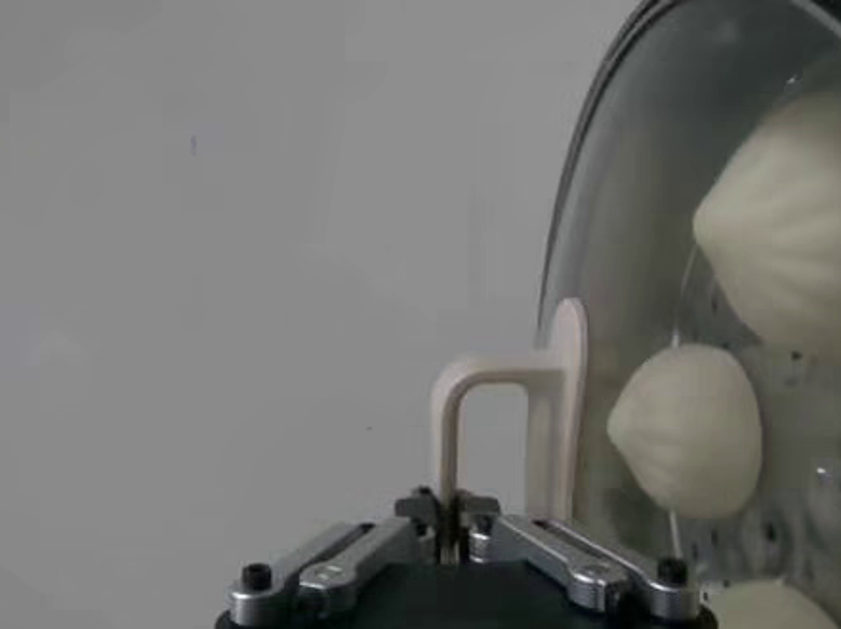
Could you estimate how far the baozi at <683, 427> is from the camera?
Approximately 255 millimetres
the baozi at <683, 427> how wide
Approximately 58 millimetres
